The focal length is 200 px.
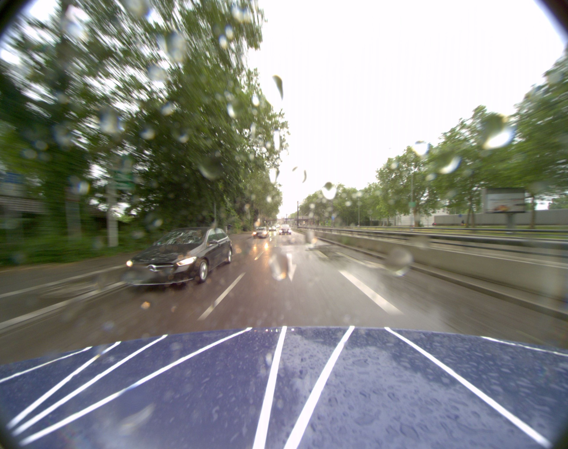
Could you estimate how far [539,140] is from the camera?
50.6ft

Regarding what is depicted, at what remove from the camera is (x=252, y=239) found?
23.2 m

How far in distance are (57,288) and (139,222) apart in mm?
9035

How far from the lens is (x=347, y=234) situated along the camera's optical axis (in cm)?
1294

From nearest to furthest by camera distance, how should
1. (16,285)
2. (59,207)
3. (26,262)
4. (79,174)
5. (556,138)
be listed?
(16,285) → (26,262) → (59,207) → (79,174) → (556,138)

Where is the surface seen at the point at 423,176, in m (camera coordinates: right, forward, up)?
(28.99, 41.88, 10.57)

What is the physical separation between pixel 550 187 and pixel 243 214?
2049 inches

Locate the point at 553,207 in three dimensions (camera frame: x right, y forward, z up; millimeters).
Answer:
(50343, 37398, 3514)

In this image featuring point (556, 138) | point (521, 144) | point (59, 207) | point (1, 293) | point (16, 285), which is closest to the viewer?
point (1, 293)

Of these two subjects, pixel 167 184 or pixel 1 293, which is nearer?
pixel 1 293

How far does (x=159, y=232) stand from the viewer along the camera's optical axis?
47.4 ft

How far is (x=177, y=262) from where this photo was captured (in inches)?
192

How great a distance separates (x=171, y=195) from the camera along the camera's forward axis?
15516 millimetres

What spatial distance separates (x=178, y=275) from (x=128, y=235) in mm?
8482

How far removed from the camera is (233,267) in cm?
796

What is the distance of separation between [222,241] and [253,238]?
54.6 feet

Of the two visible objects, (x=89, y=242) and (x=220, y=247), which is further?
(x=89, y=242)

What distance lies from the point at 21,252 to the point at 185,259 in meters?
7.91

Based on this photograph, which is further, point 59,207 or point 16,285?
point 59,207

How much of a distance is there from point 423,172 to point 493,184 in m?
23.0

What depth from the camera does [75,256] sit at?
8.16 metres

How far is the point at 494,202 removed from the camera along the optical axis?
877 inches

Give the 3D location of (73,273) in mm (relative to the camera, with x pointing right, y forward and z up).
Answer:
(-7201, 6787, -1578)
